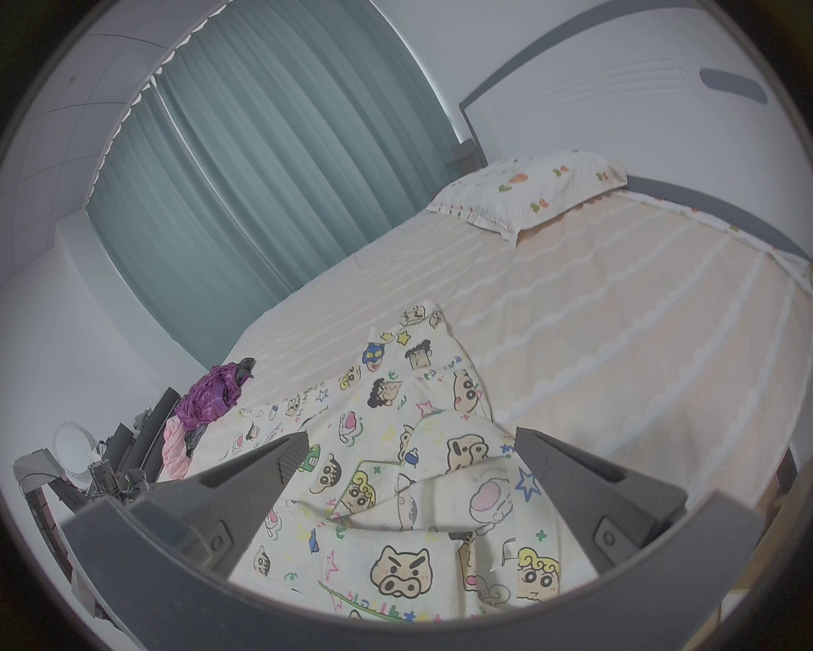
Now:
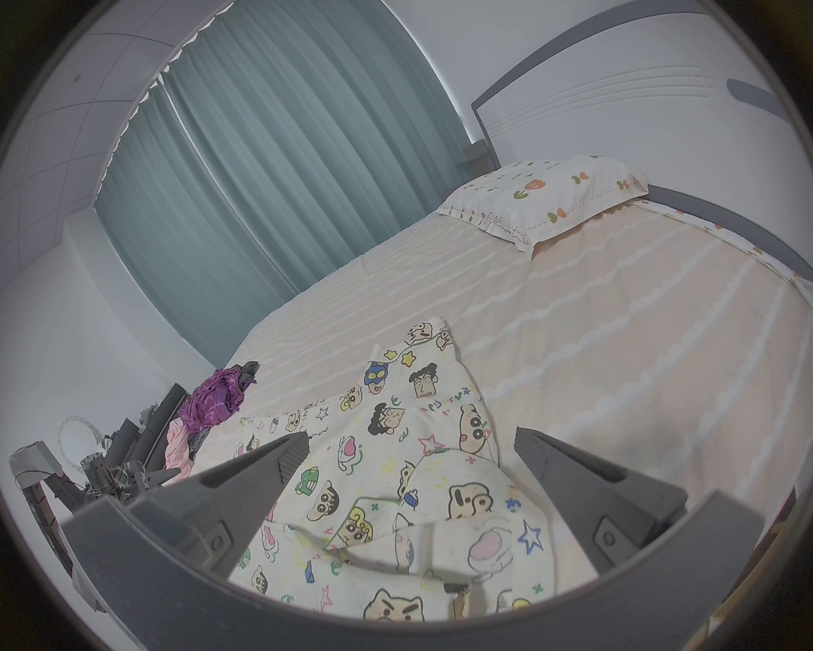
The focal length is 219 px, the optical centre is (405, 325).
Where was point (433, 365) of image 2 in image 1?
[427, 341]
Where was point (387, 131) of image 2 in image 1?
[377, 132]
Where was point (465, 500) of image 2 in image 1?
[463, 449]
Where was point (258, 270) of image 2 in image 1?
[251, 270]
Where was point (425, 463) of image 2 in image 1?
[423, 424]
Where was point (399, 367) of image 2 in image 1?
[395, 346]
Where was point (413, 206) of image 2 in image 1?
[404, 204]
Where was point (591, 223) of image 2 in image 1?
[572, 212]
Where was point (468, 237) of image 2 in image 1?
[456, 231]
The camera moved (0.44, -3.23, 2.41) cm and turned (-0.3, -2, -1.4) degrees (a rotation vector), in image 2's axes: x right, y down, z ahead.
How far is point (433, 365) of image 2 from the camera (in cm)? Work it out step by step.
In image 1: (427, 341)
Lens distortion: small
Corrected for the turn = (427, 341) rotated by (0.3, 2, 1.4) degrees = (434, 341)
Disparity in y = 341 - 365 = -24 px
Pixels from centre = 341 - 325 = 16 px
Depth = (focal length * move down - pixels from centre * move ahead) / disparity = (219 * (-3.23) - 16 * 2.41) / (-24) = (-707.37 - 38.56) / (-24) = -745.93 / (-24) = 31.1 cm
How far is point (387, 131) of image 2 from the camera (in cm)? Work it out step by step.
In image 1: (377, 132)
Lens distortion: too large to triangulate
Estimated depth ≈ 111.7 cm
